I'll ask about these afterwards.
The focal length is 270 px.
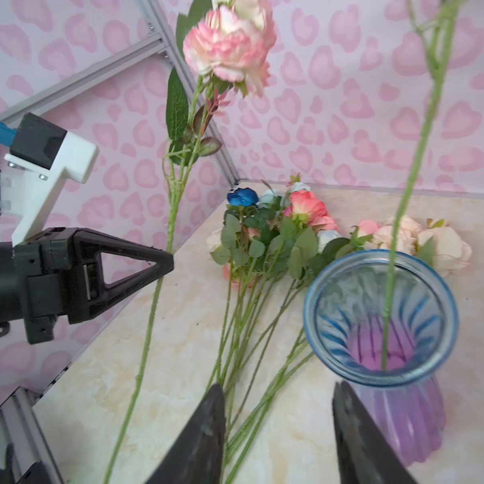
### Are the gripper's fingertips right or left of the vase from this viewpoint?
Left.

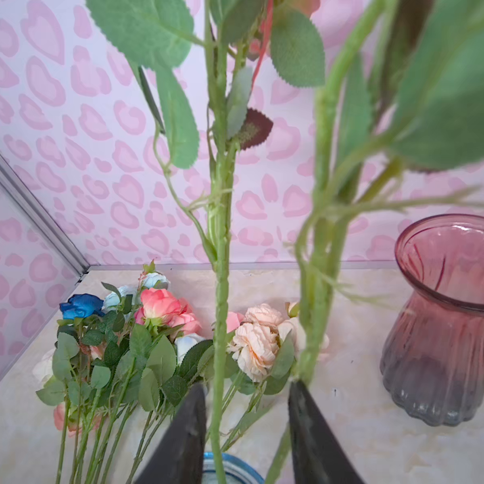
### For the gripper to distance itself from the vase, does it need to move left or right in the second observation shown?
Left.

